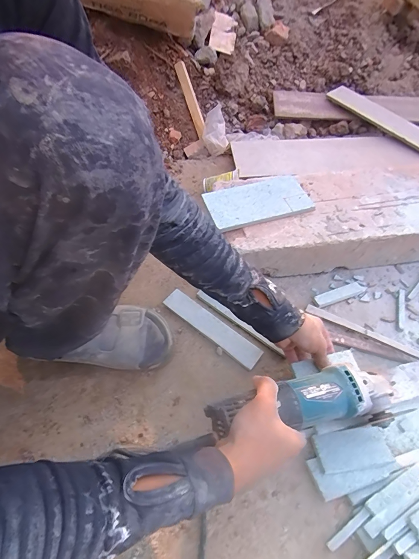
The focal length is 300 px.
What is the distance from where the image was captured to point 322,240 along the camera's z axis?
54.0 cm

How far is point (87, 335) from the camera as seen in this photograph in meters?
0.315

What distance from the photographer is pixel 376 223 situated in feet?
1.864

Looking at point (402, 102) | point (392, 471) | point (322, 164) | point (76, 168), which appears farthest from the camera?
point (402, 102)

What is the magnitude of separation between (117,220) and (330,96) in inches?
41.42

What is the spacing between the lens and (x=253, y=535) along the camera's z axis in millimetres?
380

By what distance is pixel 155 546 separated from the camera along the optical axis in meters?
0.371

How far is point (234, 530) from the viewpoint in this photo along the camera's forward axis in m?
0.382

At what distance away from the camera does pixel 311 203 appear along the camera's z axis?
1.895 ft

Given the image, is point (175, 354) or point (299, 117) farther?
point (299, 117)

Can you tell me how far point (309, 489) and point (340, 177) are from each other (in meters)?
0.583

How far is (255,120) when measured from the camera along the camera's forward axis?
0.918 meters

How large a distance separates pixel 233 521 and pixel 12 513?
0.970 ft

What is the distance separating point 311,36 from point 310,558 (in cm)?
134.6

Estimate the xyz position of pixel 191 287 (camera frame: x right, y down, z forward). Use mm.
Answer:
(-36, 16, 593)

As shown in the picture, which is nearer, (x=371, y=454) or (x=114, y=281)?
(x=114, y=281)

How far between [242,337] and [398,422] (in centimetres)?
26.9

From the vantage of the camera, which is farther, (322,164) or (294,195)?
(322,164)

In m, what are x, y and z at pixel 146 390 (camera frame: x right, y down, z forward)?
(-0.101, 0.179, 0.480)

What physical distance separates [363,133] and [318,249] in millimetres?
625

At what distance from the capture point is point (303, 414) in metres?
0.349

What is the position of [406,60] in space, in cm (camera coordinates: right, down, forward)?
(68.1, -75.7, 103.2)

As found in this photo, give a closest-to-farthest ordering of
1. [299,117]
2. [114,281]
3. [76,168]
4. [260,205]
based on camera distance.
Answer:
1. [76,168]
2. [114,281]
3. [260,205]
4. [299,117]
